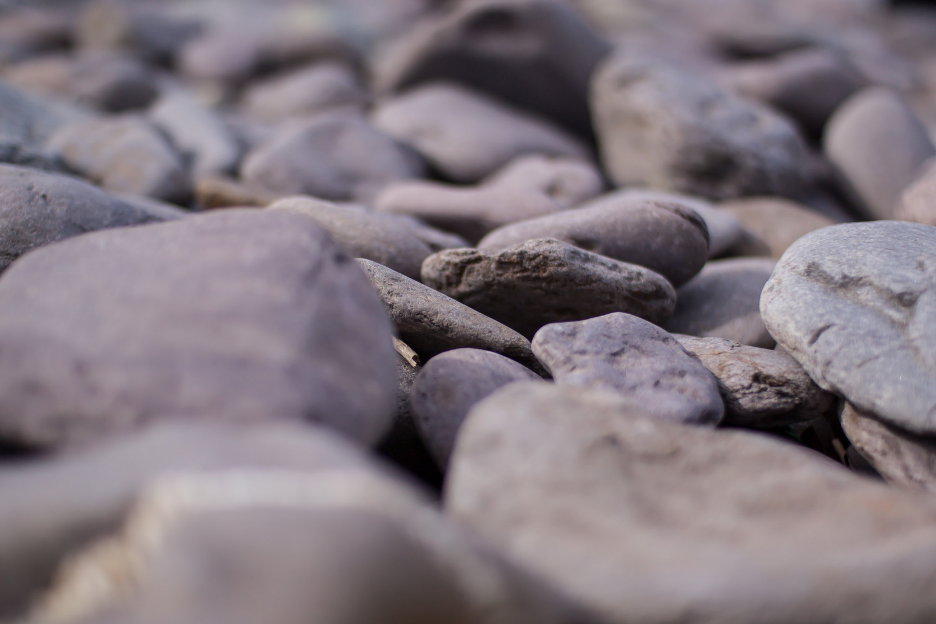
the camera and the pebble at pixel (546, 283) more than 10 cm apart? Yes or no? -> Yes.
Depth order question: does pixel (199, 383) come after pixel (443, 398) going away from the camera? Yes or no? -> No.
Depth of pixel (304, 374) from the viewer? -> I'd estimate 12.2 cm.
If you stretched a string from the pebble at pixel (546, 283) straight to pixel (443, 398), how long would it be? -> approx 4.3 cm
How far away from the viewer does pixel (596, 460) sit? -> The camera is 12.8 cm from pixel (596, 460).
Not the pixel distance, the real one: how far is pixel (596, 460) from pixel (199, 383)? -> About 6.5 cm.
